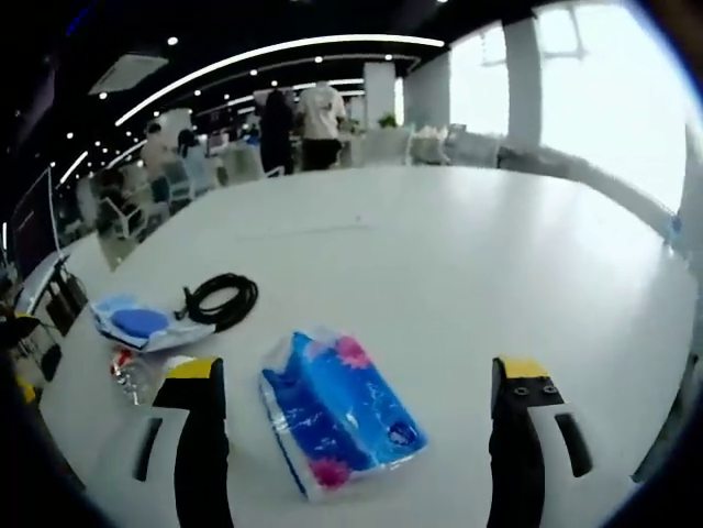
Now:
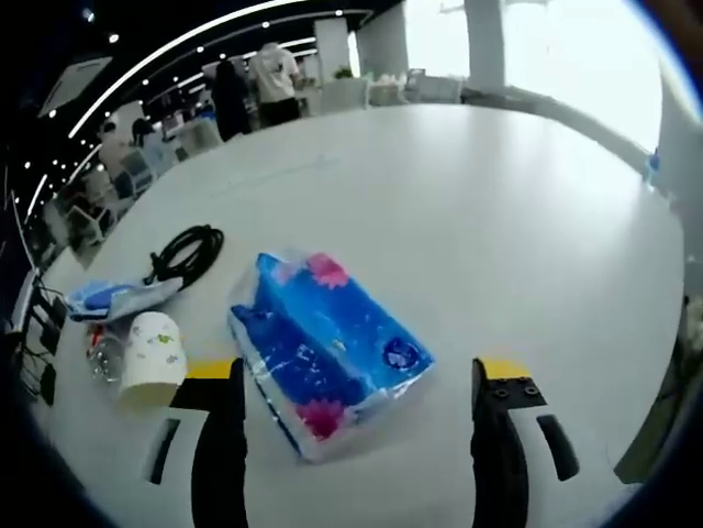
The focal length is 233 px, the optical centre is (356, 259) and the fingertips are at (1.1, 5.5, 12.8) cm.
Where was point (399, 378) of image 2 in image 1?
[397, 455]
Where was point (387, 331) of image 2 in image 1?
[394, 414]
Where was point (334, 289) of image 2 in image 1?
[355, 370]
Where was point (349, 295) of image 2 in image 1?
[368, 378]
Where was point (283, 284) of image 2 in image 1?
[312, 359]
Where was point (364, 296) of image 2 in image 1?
[380, 381]
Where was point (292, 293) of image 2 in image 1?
[319, 368]
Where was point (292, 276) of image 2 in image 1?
[320, 354]
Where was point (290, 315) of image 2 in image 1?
[314, 387]
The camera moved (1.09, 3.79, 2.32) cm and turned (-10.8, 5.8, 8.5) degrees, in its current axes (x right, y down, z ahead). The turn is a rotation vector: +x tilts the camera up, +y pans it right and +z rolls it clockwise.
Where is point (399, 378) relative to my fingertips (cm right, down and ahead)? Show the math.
Match in image 1: (397, 455)
Lens distortion: too large to triangulate
Depth by eye ~ 10.7 cm
Right of the camera ~ 2.2 cm
Down from the camera ~ 6.1 cm
From the fingertips = (right, down, depth) - fingertips = (2.2, 6.1, 10.7) - (1.1, 5.5, 12.8) = (1.1, 0.6, -2.1) cm
Would the fingertips close on that exact spot? yes
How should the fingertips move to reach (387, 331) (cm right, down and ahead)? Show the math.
Match in image 1: (394, 414)
Lens distortion: too large to triangulate
Depth by eye ~ 13.4 cm
Right of the camera ~ 1.9 cm
Down from the camera ~ 4.3 cm
From the fingertips = (right, down, depth) - fingertips = (1.9, 4.3, 13.4) - (1.1, 5.5, 12.8) = (0.8, -1.2, 0.6) cm
Would the fingertips close on that exact spot? maybe
